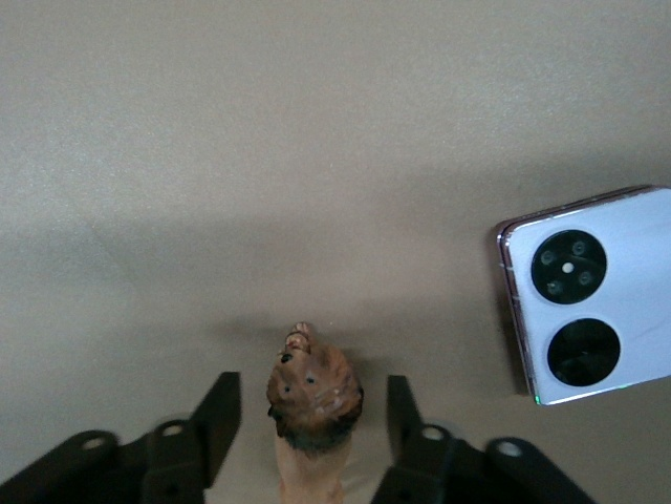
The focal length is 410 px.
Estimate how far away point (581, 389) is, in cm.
17.6
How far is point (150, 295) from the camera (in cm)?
19.2
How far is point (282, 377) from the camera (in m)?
0.127
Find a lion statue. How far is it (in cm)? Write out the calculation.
Pixel: (311, 410)
Edges: (268, 413), (361, 413)
Size in the image = 361 - 268 = 93 px
Actual size: about 3.0 cm
Depth = focal length * actual size / size in the image = 410 * 3.0 / 93 = 13.2 cm
